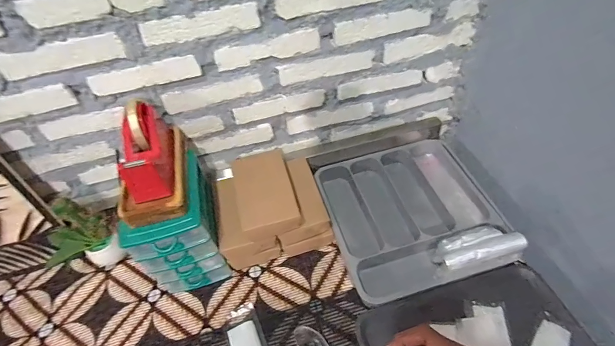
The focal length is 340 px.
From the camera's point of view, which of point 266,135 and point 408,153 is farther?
point 408,153

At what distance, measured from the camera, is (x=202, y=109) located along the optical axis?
0.656m

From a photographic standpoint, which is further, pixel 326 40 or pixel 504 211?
pixel 504 211

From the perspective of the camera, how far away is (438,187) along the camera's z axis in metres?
0.743

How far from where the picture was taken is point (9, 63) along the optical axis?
524mm

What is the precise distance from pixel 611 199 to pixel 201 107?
29.35 inches

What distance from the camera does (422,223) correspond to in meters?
0.760

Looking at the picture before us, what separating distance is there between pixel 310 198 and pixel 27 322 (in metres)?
0.621

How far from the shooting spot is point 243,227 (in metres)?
0.609

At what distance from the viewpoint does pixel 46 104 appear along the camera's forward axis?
0.579m

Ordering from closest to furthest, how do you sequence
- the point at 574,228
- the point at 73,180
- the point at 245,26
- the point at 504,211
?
the point at 245,26 < the point at 574,228 < the point at 73,180 < the point at 504,211

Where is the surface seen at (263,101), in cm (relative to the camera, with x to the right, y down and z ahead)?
(-9.1, -14.6, 69.3)

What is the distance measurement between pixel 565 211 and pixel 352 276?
16.93 inches

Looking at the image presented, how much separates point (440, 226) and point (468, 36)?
1.312 ft

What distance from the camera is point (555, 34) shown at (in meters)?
0.592

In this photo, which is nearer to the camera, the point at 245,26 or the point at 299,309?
the point at 245,26

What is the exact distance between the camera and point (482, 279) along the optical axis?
0.628 m

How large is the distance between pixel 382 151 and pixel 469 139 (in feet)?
0.701

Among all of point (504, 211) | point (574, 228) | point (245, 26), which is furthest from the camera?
point (504, 211)

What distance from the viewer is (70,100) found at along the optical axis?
0.586m

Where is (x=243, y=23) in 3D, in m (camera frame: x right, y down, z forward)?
(-0.108, -0.253, 0.571)

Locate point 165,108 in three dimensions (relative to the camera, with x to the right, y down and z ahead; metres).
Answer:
(-0.269, -0.121, 0.640)

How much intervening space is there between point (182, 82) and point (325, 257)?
44.6 cm
